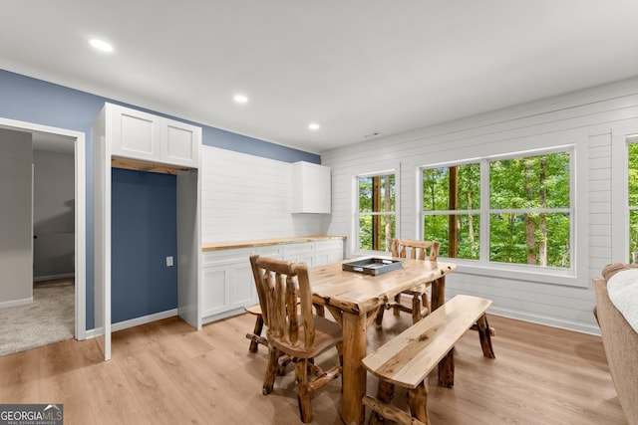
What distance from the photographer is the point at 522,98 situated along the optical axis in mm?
3105

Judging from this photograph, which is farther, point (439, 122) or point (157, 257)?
point (439, 122)

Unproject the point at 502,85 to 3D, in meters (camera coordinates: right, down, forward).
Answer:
(1.87, -1.30, 2.80)

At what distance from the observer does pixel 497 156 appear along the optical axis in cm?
353

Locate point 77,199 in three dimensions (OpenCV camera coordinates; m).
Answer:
(-2.37, -0.13, 2.71)

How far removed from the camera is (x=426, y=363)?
143cm

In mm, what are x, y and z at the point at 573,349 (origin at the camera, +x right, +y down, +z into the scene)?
(2338, 1263, 2535)

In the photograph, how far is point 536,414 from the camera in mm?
1710

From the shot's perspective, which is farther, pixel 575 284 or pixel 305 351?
pixel 575 284

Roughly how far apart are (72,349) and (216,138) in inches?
109

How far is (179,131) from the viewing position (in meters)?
2.89

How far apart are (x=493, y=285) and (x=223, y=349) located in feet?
10.6

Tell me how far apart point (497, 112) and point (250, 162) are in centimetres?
338

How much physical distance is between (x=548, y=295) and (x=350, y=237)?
2.81 meters

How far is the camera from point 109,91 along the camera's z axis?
2.85m

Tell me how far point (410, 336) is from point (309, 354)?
25.5 inches

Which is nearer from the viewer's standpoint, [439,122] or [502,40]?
[502,40]

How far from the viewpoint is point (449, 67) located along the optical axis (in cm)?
248

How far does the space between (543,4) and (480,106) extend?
1.66 metres

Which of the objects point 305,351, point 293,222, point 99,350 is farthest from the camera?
point 293,222

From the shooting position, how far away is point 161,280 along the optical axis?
3.30 m

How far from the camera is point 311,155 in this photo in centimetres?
535

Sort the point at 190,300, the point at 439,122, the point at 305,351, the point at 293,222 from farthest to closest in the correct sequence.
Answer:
the point at 293,222
the point at 439,122
the point at 190,300
the point at 305,351
